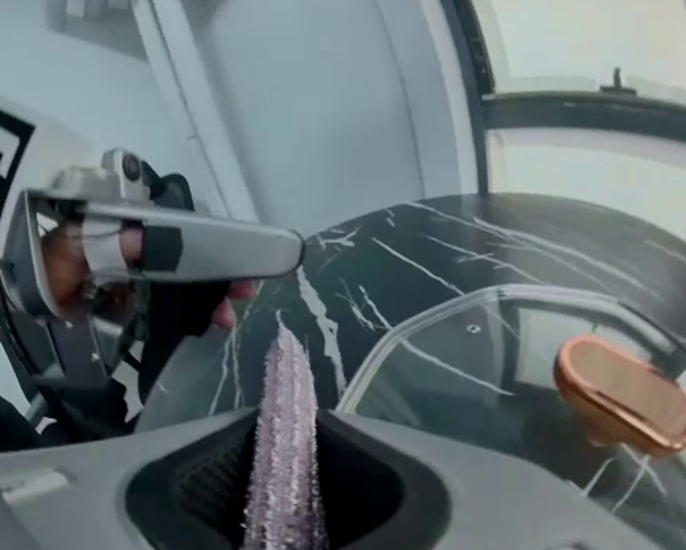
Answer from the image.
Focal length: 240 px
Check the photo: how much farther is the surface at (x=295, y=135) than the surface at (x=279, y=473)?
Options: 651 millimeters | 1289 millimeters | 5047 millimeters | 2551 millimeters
651 millimeters
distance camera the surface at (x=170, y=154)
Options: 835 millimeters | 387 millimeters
835 millimeters
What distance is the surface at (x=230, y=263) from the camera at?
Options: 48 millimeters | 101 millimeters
101 millimeters
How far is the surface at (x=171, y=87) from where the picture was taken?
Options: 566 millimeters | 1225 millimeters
566 millimeters
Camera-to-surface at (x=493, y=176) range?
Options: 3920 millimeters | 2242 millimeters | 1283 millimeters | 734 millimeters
734 millimeters
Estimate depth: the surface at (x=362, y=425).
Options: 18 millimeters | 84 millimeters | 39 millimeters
84 millimeters
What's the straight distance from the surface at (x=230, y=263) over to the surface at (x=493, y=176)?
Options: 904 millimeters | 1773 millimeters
904 millimeters
